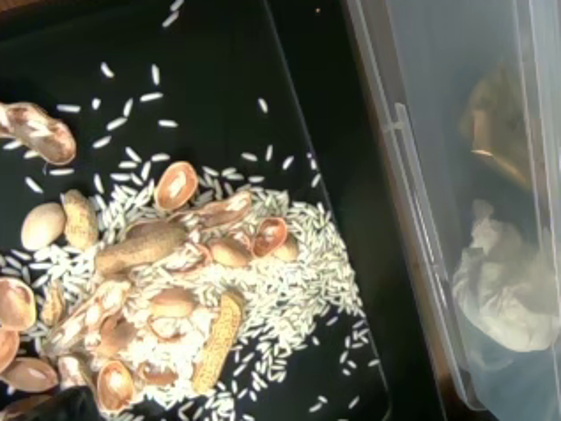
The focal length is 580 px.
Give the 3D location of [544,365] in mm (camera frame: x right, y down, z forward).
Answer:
(130, 77, 266)

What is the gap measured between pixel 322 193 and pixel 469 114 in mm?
78

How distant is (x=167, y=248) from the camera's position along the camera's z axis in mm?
229

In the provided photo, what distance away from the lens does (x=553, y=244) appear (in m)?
0.192

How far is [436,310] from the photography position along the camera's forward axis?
0.310 meters

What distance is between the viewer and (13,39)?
7.63 inches

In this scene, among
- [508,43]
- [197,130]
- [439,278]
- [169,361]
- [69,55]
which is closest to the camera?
[508,43]

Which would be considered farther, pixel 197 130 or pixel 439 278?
pixel 439 278

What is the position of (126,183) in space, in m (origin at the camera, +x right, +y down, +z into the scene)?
(-0.054, -0.010, 0.221)

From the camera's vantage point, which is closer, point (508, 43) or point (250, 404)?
point (508, 43)

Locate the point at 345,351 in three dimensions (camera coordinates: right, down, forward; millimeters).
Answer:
(34, 72, 293)

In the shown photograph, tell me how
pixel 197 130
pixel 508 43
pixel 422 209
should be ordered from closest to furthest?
1. pixel 508 43
2. pixel 197 130
3. pixel 422 209

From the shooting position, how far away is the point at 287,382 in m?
0.284

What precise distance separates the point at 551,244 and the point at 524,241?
2.39 inches

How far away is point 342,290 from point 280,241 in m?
0.048

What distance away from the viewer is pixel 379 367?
1.011 ft

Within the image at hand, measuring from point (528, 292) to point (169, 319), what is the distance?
6.35 inches

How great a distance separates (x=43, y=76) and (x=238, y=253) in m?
0.095

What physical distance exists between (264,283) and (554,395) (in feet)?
0.484

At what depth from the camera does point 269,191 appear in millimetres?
246

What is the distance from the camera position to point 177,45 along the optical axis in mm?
214

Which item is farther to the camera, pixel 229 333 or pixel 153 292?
pixel 229 333

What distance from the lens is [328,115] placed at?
245 mm
